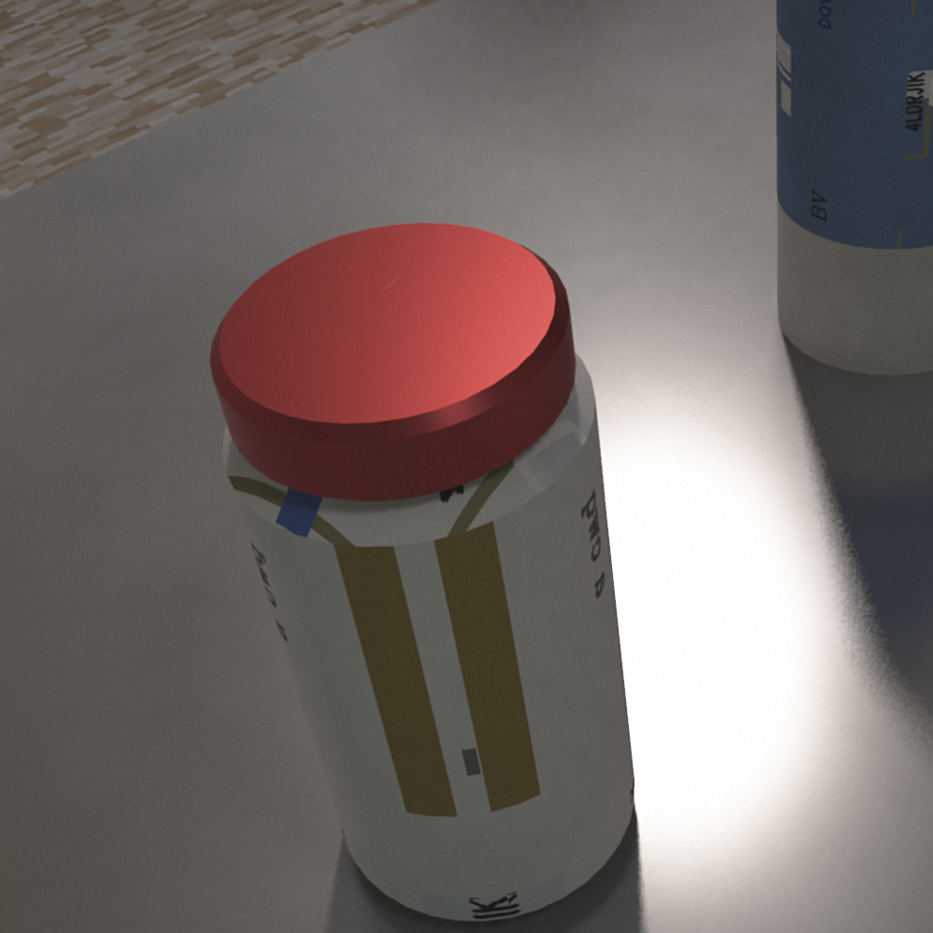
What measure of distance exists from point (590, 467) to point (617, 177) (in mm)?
278

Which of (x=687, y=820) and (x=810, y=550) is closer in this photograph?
(x=687, y=820)

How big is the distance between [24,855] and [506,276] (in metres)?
0.174

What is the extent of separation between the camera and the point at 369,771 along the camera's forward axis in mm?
261

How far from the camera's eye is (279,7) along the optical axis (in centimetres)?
228.7

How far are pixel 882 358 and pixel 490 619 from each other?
0.663ft

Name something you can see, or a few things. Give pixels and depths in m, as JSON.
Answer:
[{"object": "jar", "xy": [437, 558], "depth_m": 0.222}]

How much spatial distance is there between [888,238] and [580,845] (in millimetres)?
178

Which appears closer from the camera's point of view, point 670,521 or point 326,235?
point 670,521

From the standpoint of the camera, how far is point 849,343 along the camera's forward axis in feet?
1.303

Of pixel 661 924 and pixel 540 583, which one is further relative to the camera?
pixel 661 924

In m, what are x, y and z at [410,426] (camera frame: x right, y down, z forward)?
(-0.008, -0.006, 0.210)

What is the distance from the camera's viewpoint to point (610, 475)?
38.4 centimetres

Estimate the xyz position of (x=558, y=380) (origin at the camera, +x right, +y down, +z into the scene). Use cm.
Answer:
(1.4, -1.3, 22.3)

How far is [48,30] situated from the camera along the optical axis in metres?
2.347

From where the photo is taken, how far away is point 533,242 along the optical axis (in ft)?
1.552

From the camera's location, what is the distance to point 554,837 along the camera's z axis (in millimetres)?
273

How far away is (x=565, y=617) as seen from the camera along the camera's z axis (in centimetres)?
24.4
